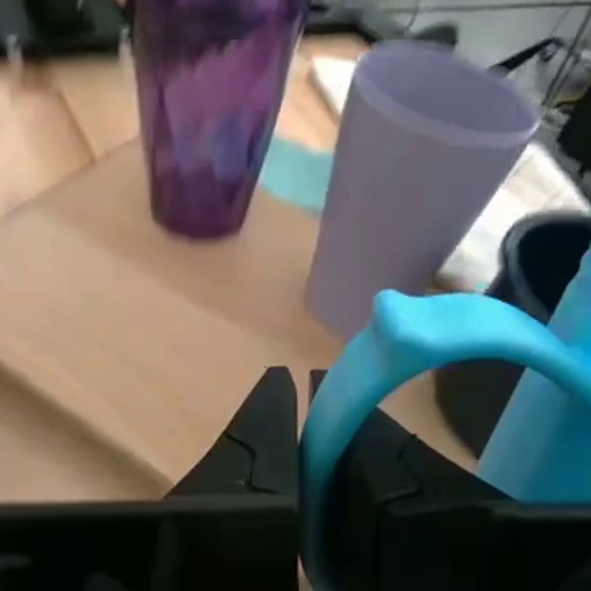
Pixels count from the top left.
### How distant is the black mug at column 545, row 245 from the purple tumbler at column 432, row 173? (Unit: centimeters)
Approximately 8.8 centimeters.

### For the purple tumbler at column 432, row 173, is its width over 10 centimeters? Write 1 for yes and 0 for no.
0

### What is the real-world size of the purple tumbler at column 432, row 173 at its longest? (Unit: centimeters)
Approximately 13.9 centimeters.

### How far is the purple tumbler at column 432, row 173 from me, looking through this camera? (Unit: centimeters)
Approximately 20.3 centimeters.

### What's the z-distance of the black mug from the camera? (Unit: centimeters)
Approximately 25.1 centimeters.

